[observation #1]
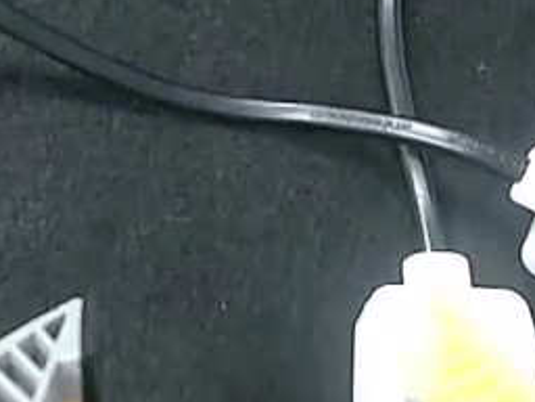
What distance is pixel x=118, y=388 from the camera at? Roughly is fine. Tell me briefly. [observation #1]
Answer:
About 17 cm from the camera.
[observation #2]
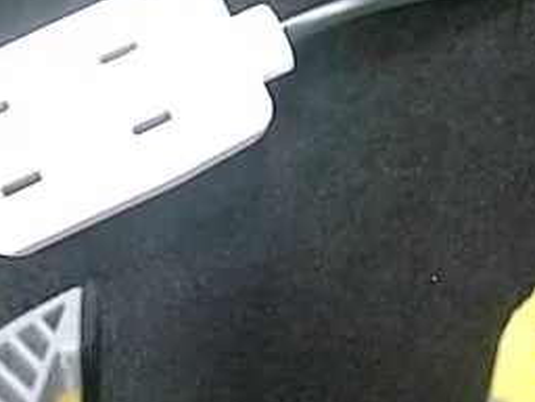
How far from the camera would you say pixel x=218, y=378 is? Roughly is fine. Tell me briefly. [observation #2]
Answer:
Depth: 16 cm.
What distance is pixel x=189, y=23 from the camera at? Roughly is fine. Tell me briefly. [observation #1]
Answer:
Estimated at 20 cm.
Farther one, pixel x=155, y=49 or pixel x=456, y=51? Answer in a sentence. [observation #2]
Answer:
Pixel x=456, y=51 is the farther one.
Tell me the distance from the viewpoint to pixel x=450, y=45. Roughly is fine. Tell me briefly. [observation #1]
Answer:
21 cm or so.
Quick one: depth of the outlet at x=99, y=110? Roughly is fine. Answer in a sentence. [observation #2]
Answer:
The depth is 14 cm.
